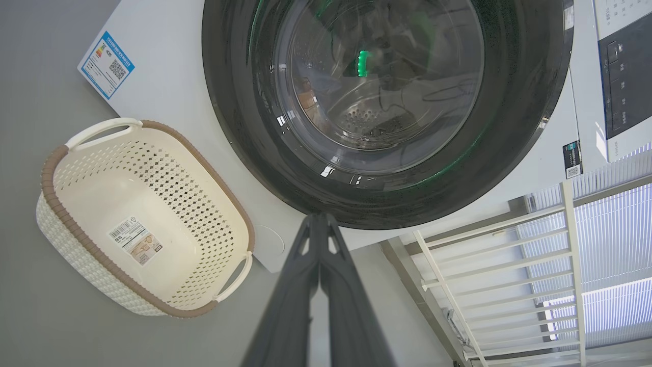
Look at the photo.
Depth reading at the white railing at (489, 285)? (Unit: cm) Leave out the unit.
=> 146.4
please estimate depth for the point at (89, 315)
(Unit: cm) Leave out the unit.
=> 32.8
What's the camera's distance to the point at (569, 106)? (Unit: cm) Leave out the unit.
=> 31.6
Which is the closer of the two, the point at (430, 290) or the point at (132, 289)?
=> point at (132, 289)
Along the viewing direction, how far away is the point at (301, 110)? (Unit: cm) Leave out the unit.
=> 39.7
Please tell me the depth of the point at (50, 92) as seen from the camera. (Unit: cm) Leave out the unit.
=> 38.6
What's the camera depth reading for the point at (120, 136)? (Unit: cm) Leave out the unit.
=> 35.3
